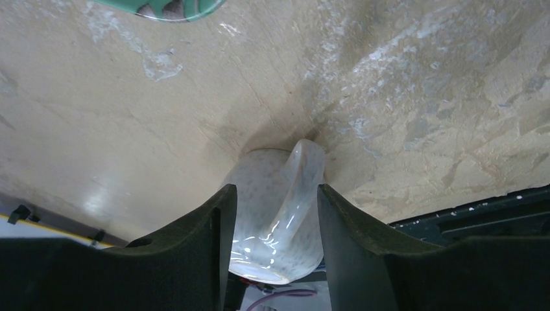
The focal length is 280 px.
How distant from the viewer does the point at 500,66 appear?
13.0 cm

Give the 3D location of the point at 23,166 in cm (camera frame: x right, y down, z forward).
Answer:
(-36.8, 1.0, 39.8)

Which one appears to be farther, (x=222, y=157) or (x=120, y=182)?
(x=120, y=182)

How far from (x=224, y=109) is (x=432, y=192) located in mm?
173

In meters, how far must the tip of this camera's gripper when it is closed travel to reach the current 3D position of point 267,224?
0.04

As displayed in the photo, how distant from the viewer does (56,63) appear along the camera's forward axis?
200 mm

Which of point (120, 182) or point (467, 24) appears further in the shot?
point (120, 182)

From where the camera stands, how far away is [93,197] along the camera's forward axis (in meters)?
0.44

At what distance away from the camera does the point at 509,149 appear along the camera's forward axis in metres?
0.17

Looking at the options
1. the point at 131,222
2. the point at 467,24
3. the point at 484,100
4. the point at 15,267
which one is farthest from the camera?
the point at 131,222

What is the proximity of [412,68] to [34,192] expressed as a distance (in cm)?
62.6

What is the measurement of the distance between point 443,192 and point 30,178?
56.3 centimetres

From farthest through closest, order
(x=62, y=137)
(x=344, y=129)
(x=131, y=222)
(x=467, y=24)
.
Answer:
(x=131, y=222) > (x=62, y=137) > (x=344, y=129) > (x=467, y=24)

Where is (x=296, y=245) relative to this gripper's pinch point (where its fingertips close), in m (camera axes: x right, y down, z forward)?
(0.012, 0.040, 0.030)

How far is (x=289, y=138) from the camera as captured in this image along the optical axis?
0.686ft

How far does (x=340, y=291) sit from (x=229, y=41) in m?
0.13

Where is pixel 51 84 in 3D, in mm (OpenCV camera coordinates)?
(-183, -61, 223)

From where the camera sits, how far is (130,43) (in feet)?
0.56

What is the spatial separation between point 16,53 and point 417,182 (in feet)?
1.02

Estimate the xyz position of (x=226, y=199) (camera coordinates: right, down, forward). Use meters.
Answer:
(-0.022, 0.016, 0.117)

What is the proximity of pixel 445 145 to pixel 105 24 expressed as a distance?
0.22 meters

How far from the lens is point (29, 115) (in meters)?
0.27

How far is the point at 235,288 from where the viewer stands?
1.995 ft

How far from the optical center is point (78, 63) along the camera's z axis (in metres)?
0.19

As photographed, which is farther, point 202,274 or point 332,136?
point 332,136

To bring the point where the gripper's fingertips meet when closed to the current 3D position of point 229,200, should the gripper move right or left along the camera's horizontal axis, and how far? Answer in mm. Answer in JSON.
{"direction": "left", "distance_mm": 20}

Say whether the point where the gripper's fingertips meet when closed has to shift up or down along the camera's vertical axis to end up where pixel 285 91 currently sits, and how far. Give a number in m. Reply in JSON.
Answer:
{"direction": "up", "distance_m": 0.057}
